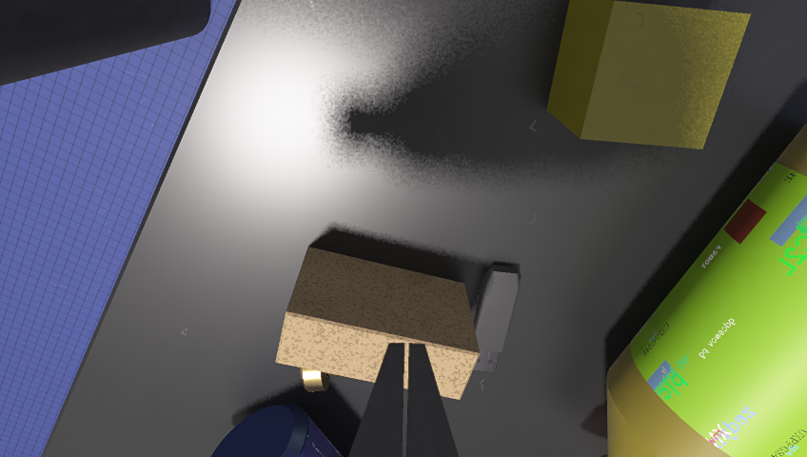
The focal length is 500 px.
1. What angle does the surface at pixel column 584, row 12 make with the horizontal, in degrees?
Approximately 90°
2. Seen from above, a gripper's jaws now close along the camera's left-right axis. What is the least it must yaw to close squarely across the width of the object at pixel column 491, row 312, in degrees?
Approximately 8°
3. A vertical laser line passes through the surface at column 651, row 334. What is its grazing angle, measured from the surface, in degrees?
Approximately 14°
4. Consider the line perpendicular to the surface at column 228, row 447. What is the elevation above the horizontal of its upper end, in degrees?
Approximately 0°
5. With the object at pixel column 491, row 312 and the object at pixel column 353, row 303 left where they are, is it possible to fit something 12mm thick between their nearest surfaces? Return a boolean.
False
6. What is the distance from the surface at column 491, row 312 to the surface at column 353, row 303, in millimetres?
Approximately 63mm
